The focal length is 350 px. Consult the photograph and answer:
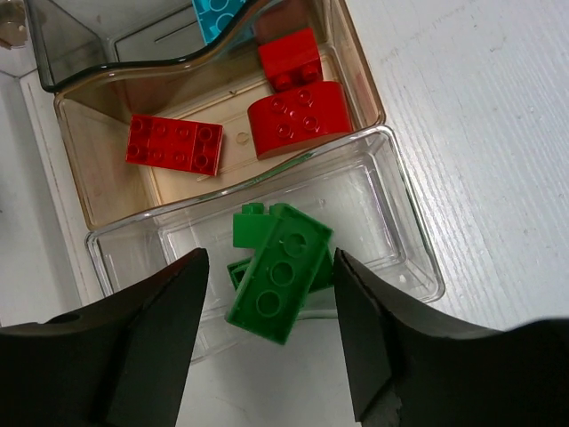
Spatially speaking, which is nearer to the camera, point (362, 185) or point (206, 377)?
point (362, 185)

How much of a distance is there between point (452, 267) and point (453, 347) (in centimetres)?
17.9

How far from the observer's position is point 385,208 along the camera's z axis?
0.214 metres

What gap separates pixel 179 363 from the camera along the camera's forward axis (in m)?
0.113

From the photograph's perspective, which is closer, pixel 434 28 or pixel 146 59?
pixel 434 28

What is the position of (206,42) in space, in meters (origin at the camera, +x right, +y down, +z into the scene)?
(-0.047, -0.107, 0.210)

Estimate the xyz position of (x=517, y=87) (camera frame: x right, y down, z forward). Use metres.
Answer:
(0.137, -0.077, 0.202)

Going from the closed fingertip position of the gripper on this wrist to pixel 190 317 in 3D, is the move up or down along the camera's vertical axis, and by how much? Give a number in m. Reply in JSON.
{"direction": "down", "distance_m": 0.019}

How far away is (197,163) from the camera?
8.47 inches

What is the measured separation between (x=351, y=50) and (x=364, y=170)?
0.074 meters

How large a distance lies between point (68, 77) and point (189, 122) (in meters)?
0.066

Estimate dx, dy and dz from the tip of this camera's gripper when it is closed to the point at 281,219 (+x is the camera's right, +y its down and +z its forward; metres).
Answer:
(0.004, -0.016, 0.038)

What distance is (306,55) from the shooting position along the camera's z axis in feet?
0.624

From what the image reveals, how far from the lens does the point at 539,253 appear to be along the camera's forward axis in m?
0.199

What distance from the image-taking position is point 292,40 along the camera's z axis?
19.1cm

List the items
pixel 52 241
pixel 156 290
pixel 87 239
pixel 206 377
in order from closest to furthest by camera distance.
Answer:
1. pixel 156 290
2. pixel 87 239
3. pixel 206 377
4. pixel 52 241

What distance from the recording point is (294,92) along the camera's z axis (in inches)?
7.95

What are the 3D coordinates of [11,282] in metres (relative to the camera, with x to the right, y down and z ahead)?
(-0.214, 0.050, 0.270)

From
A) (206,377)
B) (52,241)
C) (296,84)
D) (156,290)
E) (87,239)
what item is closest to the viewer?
(156,290)

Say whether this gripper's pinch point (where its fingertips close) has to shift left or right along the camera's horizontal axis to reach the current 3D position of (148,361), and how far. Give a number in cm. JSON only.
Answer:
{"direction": "left", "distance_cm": 2.8}

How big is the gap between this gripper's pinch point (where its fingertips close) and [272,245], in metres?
0.034

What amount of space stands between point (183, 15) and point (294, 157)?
0.159 m

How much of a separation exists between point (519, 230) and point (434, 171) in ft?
0.195

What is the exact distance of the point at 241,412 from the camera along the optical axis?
0.232 m

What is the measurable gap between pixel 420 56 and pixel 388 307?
7.27 inches

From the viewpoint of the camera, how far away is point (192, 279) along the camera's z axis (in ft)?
0.423

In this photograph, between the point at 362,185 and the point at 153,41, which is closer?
the point at 362,185
